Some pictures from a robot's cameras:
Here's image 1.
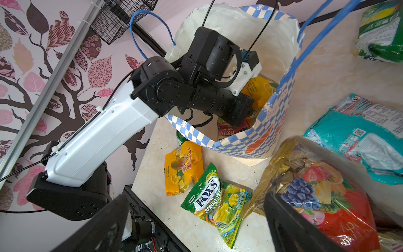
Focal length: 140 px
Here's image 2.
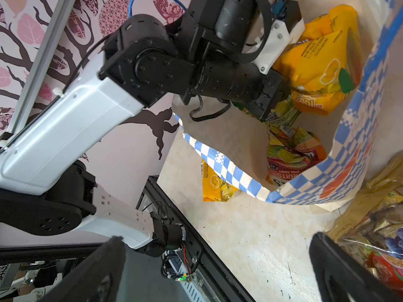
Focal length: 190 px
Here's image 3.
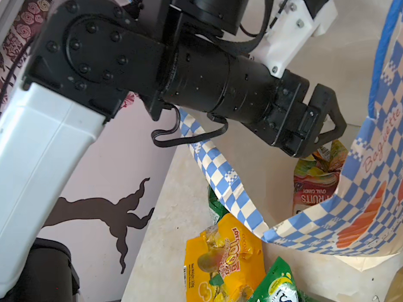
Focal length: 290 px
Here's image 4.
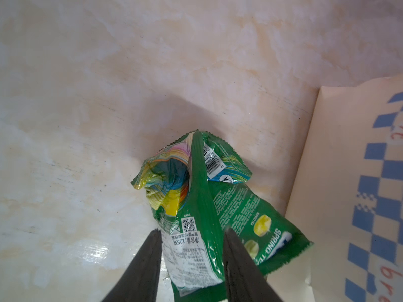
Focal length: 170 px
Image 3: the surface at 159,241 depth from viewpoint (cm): 72
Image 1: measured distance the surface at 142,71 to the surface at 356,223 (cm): 38
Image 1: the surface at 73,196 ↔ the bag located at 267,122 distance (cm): 33
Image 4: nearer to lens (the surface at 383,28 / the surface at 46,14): surface at 46,14
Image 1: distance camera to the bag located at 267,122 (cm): 21
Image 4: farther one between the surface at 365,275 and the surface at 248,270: surface at 365,275
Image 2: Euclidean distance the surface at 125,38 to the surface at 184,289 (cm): 58
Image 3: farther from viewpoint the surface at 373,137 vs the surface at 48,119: surface at 48,119
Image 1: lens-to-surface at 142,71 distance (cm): 23
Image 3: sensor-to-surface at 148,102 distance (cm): 25
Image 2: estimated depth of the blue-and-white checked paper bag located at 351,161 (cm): 16
